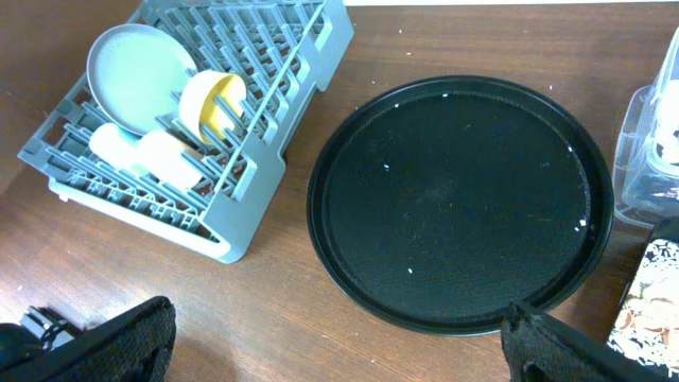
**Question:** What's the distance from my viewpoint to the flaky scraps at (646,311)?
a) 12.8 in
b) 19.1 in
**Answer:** a) 12.8 in

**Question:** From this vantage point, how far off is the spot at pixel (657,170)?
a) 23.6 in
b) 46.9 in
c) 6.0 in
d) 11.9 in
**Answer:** d) 11.9 in

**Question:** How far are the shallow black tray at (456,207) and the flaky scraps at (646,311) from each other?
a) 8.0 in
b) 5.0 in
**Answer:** a) 8.0 in

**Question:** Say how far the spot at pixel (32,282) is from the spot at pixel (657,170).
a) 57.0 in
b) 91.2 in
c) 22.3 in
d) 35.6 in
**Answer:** d) 35.6 in

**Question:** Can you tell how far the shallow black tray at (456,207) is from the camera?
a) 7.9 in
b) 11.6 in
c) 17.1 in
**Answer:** c) 17.1 in

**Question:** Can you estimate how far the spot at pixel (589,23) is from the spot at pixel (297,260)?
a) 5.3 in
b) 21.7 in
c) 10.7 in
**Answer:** b) 21.7 in

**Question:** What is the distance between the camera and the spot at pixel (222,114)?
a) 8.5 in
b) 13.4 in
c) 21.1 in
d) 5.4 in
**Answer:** c) 21.1 in

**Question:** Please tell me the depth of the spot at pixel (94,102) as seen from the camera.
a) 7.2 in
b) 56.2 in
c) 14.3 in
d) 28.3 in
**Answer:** d) 28.3 in

